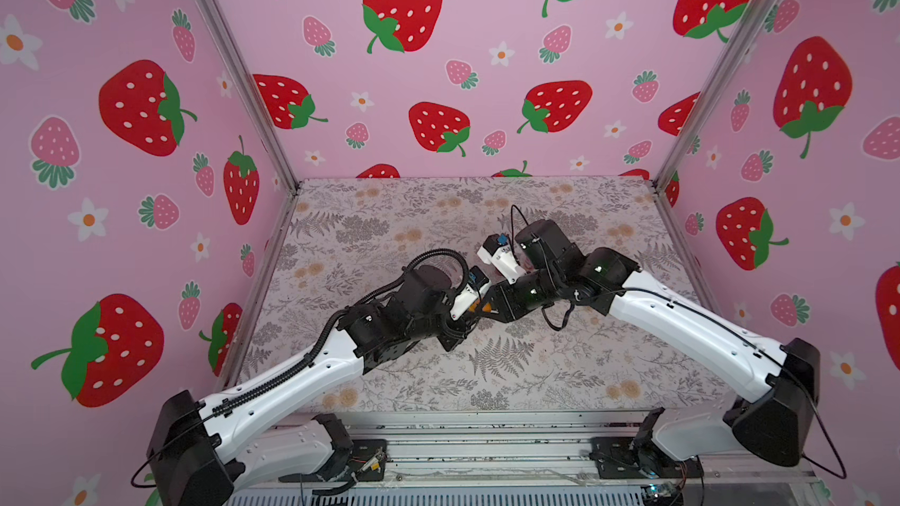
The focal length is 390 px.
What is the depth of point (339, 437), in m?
0.662
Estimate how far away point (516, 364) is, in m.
0.876
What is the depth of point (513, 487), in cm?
73.1
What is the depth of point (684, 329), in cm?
46.2
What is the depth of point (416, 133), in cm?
114.3
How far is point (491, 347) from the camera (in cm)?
90.2
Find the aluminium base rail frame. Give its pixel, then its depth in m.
(538, 464), 0.755 m
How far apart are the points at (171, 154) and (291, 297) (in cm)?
42.1
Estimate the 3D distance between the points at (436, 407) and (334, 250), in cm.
50.2
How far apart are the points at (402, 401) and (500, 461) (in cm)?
22.9
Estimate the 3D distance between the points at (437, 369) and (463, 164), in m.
0.623
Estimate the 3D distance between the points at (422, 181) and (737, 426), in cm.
98.2
